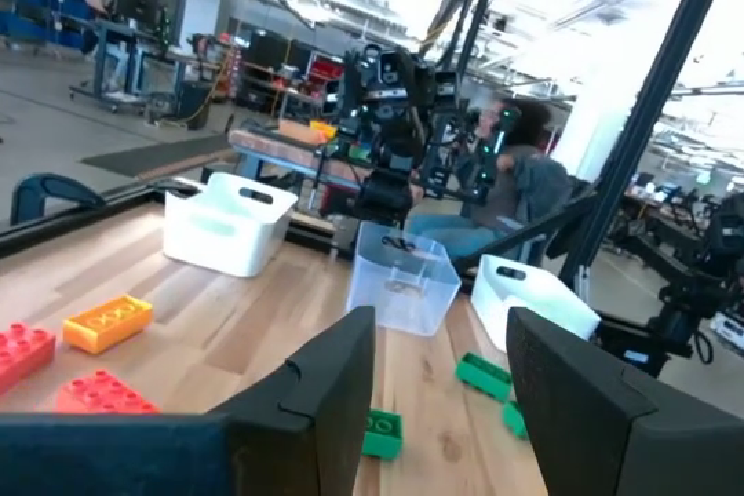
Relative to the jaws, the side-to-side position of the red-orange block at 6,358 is 0.286m left.
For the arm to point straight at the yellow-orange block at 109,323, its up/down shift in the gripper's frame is 0.131m down.
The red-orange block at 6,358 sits 0.303m from the camera.
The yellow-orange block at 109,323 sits 0.381m from the gripper's fingertips.
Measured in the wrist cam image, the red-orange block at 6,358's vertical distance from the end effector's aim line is 0.117m down.
